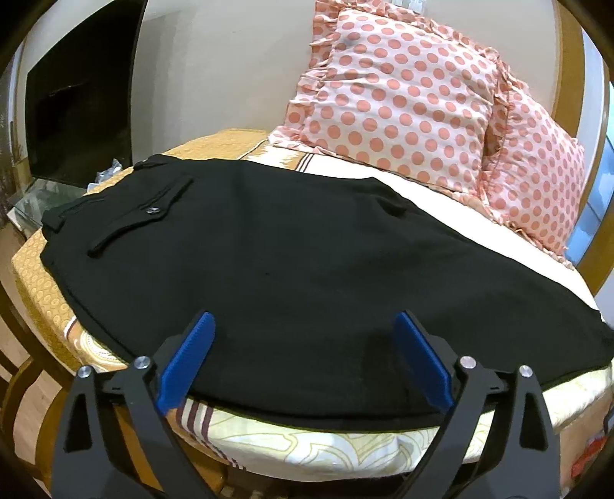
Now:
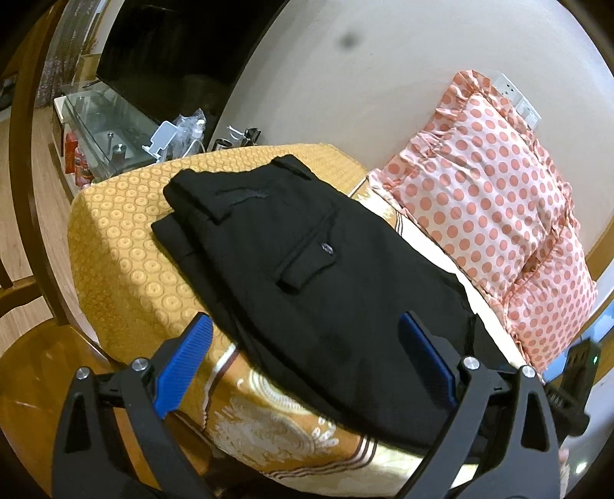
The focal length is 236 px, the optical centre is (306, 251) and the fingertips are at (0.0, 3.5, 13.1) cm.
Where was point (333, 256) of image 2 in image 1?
[158, 214]
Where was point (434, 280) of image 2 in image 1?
[341, 196]
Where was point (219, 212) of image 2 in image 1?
[58, 226]
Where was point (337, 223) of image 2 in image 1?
[175, 186]
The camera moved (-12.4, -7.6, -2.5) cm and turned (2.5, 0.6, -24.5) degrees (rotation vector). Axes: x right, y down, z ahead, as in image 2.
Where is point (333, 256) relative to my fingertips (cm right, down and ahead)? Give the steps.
In image 1: (158, 214)
Lens distortion: too large to triangulate
Estimated depth ≈ 18.7 cm
Right of the camera = (x - centre x) * depth / focal length = (333 - 306) * 18.7 / 236 = 2.1 cm
Down from the camera = (y - centre y) * depth / focal length = (256 - 251) * 18.7 / 236 = 0.4 cm
From the fingertips = (right, down, depth) - fingertips = (2.1, 0.4, 18.7) - (0.0, 3.5, 13.1) = (2.1, -3.1, 5.6) cm
Between the fingers? no
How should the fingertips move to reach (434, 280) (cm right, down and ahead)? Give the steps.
In image 1: (341, 196)
Lens distortion: too large to triangulate
Estimated depth ≈ 27.0 cm
Right of the camera ≈ 16.5 cm
Down from the camera ≈ 3.8 cm
From the fingertips = (right, down, depth) - fingertips = (16.5, 3.8, 27.0) - (0.0, 3.5, 13.1) = (16.5, 0.3, 13.9) cm
Between the fingers? no
